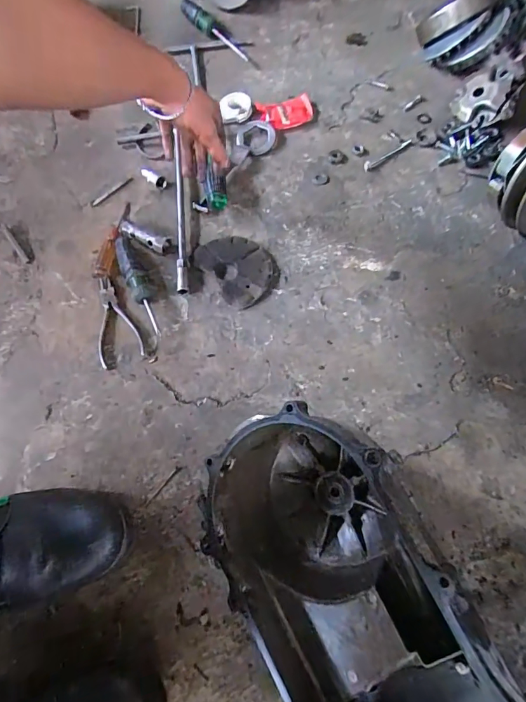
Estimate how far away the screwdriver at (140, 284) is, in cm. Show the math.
Edge pixels: (115, 241), (160, 332)
Actual size across the line of sight ≈ 13.3 cm
Apparent size = √((160 − 115)² + (332 − 241)²) = 102 px
Focal length ≈ 430 px
Depth = focal length × actual size / apparent size = 430 × 13.3 / 102 = 56.1 cm
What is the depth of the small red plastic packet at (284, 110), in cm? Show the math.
Edge pixels: (258, 118), (313, 108)
Actual size across the line of sight ≈ 9.1 cm
Apparent size = √((313 − 258)² + (118 − 108)²) = 56 px
Depth = focal length × actual size / apparent size = 430 × 9.1 / 56 = 69.9 cm
